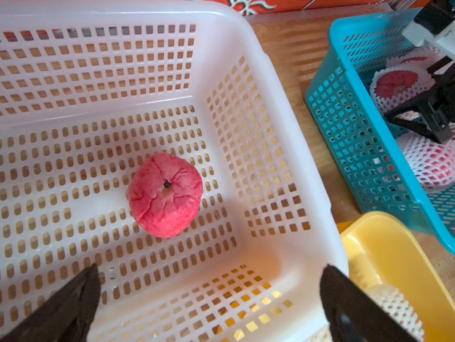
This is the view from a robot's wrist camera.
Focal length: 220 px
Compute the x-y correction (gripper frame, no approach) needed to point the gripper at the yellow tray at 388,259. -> Right 21.5 centimetres, then down 14.5 centimetres
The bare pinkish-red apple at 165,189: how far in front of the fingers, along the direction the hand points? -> 8.9 centimetres
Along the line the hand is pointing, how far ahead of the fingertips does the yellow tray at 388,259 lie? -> 12.4 centimetres
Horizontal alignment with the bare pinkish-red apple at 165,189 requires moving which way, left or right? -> Left
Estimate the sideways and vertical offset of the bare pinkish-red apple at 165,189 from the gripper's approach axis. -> Left 3.7 centimetres, then down 2.2 centimetres
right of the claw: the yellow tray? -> Yep
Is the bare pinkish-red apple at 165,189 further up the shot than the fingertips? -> Yep
